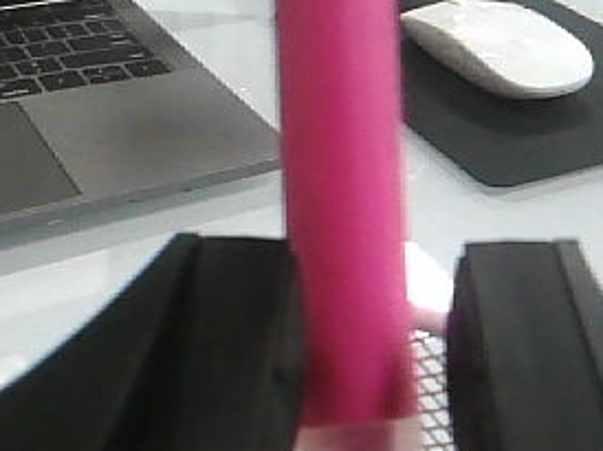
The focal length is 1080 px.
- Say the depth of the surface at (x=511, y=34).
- 502 mm.
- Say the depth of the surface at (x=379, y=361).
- 111 mm.
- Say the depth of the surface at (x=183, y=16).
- 572 mm.
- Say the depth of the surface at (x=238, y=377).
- 92 mm.
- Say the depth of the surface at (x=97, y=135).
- 433 mm.
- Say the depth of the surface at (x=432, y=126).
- 464 mm.
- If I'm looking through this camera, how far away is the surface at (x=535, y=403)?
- 86 mm.
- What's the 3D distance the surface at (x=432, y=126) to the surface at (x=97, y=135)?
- 140 mm.
